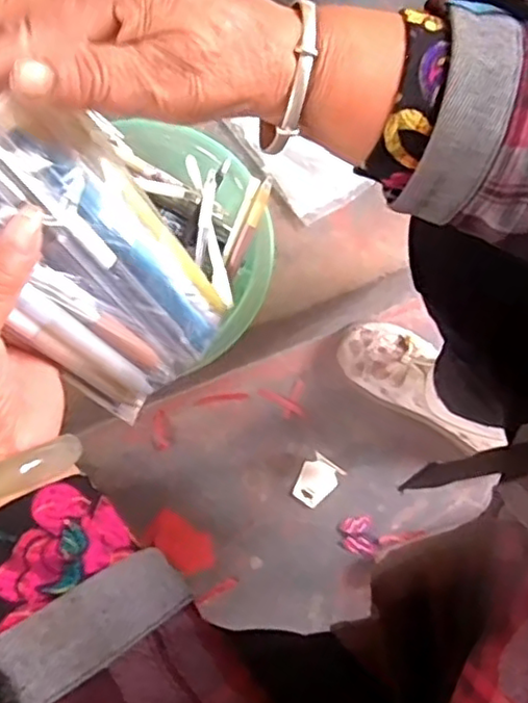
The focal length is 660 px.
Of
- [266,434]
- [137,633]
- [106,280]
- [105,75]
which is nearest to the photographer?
[105,75]

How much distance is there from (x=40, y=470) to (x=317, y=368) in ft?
1.931

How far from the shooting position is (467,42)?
271 mm

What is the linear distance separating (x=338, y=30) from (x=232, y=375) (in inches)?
22.67

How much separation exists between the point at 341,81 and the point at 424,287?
9.13 inches

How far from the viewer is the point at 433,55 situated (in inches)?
10.51

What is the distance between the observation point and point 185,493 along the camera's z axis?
0.787 metres

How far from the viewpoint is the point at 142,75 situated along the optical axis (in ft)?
0.751

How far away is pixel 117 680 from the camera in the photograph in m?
0.243

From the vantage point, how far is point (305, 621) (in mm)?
757

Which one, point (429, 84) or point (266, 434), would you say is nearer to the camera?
point (429, 84)

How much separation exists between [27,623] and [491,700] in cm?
16.7

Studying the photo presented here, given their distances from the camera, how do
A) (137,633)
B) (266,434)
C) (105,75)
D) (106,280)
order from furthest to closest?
(266,434), (106,280), (137,633), (105,75)

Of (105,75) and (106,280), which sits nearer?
(105,75)

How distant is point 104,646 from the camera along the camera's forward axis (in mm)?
244

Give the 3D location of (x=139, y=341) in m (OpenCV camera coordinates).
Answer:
(-0.060, -0.005, 0.305)

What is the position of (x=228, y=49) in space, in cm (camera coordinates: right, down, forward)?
(-1.4, -11.2, 23.9)

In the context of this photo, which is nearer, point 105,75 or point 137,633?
point 105,75

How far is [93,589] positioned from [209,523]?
21.40 inches

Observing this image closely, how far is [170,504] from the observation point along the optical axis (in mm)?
787

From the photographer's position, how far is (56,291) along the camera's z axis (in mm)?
271

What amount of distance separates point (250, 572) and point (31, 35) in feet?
2.154

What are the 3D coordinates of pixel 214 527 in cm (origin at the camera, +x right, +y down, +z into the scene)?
(-6.3, 20.4, 78.3)
